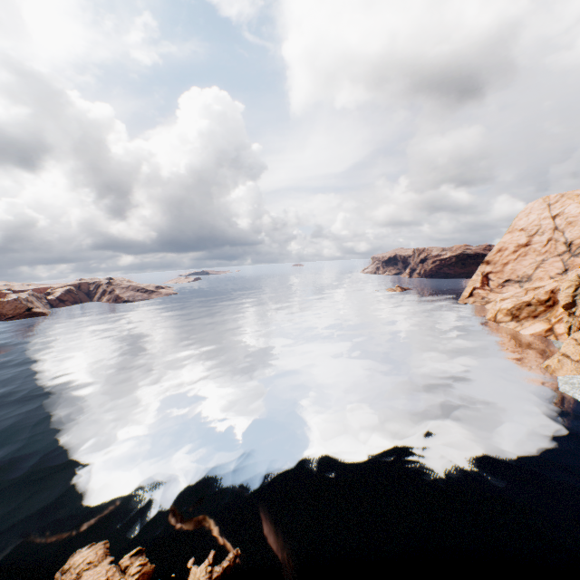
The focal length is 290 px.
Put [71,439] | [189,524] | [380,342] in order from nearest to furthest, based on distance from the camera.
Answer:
1. [189,524]
2. [71,439]
3. [380,342]

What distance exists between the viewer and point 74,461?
82.2 feet

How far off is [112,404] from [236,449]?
19189 millimetres

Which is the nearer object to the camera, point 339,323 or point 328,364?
point 328,364

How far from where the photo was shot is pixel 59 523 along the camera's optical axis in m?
19.1

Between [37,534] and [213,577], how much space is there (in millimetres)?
12687

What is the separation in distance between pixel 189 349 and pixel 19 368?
28.3m

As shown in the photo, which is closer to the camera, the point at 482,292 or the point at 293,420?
the point at 293,420

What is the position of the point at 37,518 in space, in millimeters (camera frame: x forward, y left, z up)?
(19578, 17039, -15448)

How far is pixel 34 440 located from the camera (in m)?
28.5

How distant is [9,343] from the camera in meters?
67.1

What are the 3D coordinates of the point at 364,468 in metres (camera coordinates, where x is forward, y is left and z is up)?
(22.14, -5.71, -13.66)

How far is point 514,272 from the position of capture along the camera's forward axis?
256 ft

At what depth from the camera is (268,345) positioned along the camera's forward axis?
176 feet

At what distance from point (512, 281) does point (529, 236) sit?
41.3 feet

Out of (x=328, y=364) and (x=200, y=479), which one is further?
(x=328, y=364)

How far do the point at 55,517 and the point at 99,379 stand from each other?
26.5 metres

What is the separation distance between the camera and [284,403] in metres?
32.5

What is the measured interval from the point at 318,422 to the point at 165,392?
20600 millimetres

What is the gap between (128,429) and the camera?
29.5m

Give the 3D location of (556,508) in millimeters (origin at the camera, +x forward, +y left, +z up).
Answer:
(17906, -16479, -13514)

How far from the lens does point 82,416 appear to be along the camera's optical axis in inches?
1282

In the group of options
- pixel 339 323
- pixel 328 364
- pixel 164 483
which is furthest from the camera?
pixel 339 323
